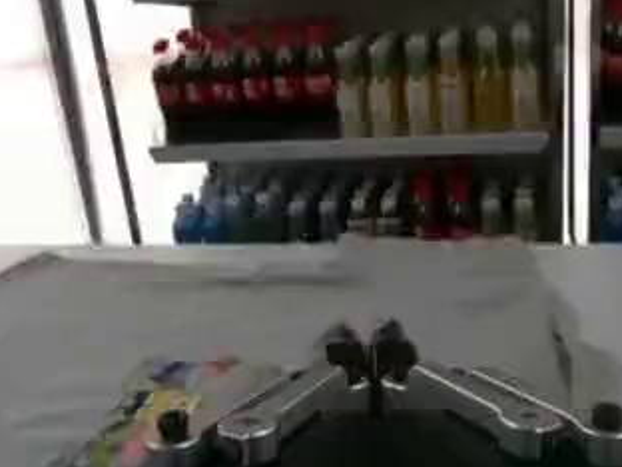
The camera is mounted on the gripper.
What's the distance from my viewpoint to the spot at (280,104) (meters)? 1.47
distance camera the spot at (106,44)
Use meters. 2.22
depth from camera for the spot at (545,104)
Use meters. 1.29
